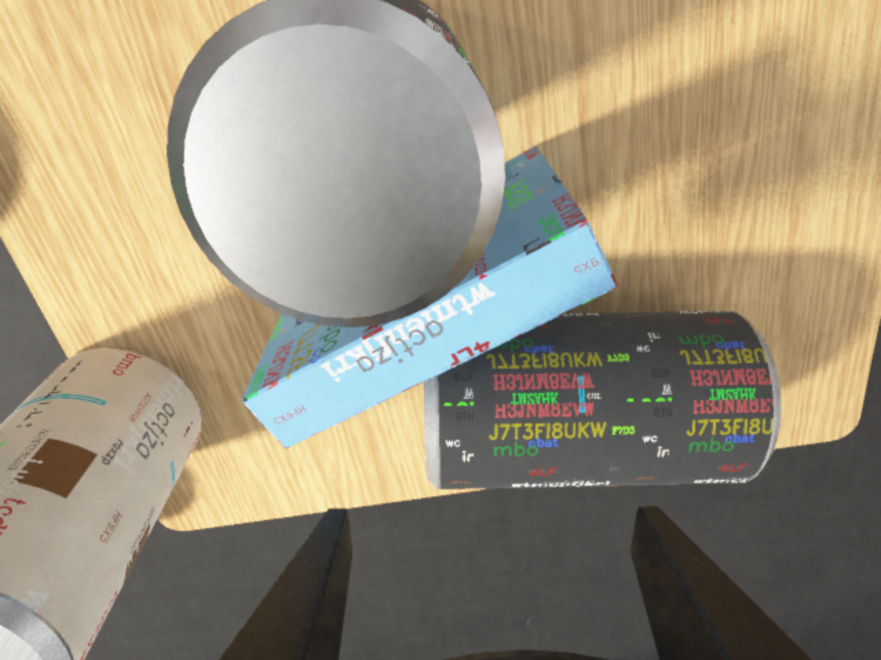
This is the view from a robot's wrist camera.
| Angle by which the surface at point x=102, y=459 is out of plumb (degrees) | 0 degrees |
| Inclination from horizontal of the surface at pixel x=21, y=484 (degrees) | 90 degrees |
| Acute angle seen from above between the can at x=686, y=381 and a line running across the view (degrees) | 1 degree |
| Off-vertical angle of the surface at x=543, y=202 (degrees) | 0 degrees |
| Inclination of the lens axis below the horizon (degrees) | 61 degrees |
